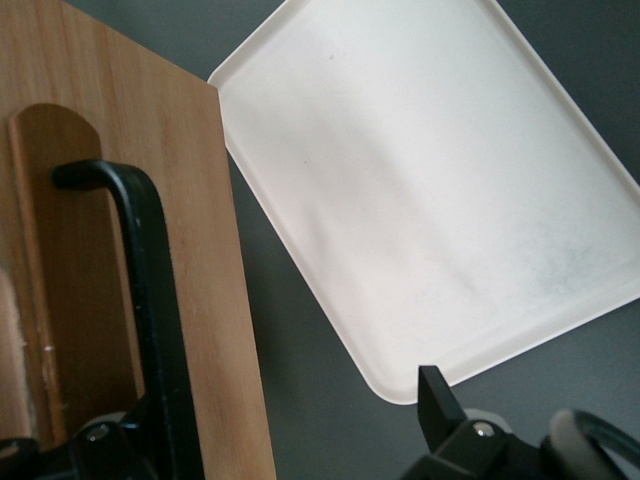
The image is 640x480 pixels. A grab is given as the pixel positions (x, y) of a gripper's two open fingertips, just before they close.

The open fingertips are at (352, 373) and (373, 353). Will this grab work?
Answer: Yes

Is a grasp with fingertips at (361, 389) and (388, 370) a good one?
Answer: Yes

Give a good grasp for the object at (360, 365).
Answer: [[342, 358], [363, 339]]

